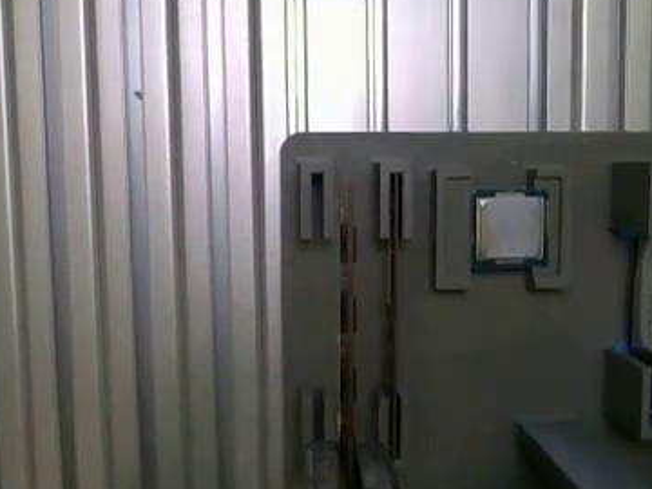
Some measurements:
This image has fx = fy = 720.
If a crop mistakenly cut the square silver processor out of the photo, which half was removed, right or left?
right

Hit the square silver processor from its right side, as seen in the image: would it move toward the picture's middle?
yes

